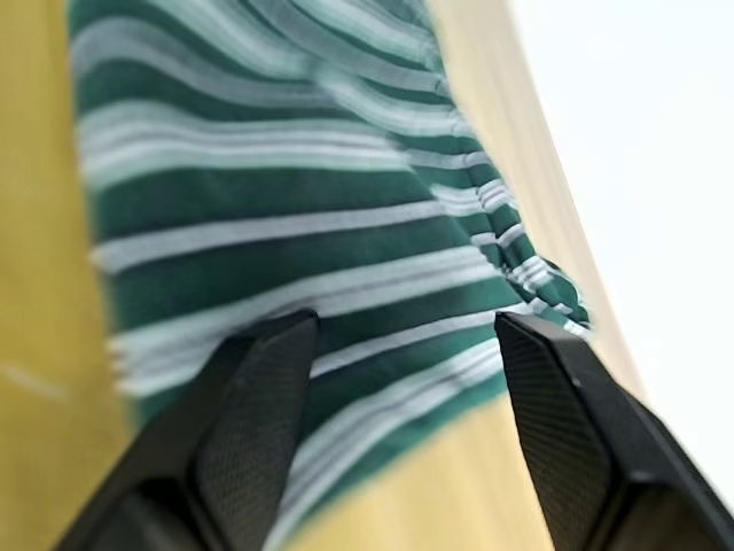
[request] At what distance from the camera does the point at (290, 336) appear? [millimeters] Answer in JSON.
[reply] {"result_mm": 84}
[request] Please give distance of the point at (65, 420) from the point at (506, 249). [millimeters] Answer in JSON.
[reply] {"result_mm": 218}
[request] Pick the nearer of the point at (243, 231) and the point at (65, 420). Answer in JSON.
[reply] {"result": "point at (65, 420)"}
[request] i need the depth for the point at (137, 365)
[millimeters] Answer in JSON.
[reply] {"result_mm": 89}
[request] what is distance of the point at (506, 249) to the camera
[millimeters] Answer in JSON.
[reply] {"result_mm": 220}
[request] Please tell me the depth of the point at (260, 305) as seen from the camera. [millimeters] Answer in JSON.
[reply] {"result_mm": 102}
